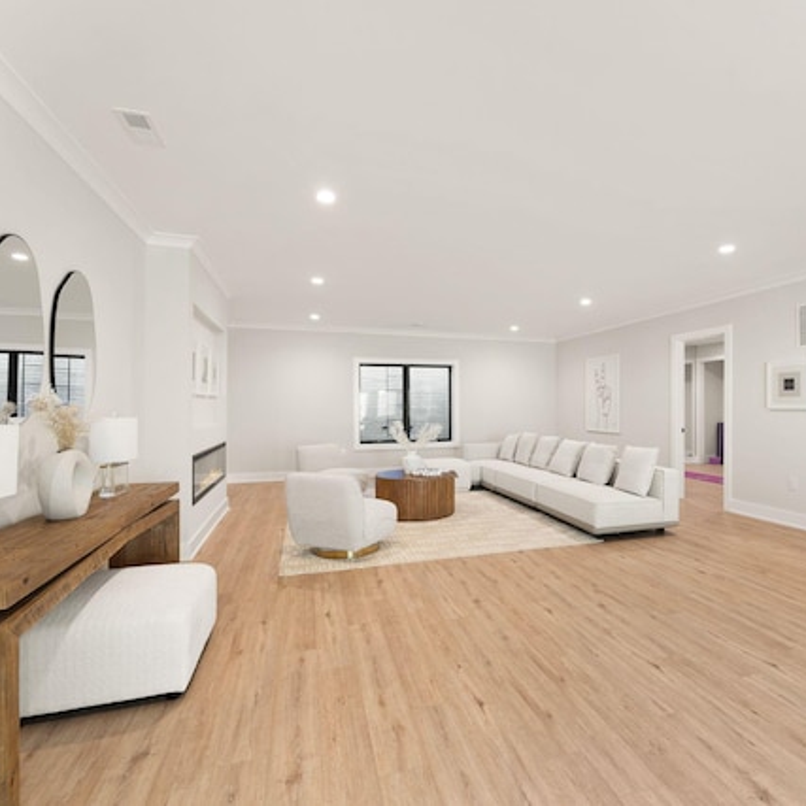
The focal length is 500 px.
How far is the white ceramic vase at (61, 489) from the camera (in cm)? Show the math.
Edge pixels: (66, 450), (65, 520)
Physical size ≈ 31.1 cm
Apparent size = √((66 − 65)² + (520 − 450)²) = 70 px
Distance = focal length × physical size / apparent size = 500 × 31.1 / 70 = 222.1 cm
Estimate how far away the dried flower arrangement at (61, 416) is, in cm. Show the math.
Edge pixels: (36, 393), (78, 448)
Physical size ≈ 33.0 cm
Apparent size = √((78 − 36)² + (448 − 393)²) = 69 px
Distance = focal length × physical size / apparent size = 500 × 33.0 / 69 = 239.1 cm
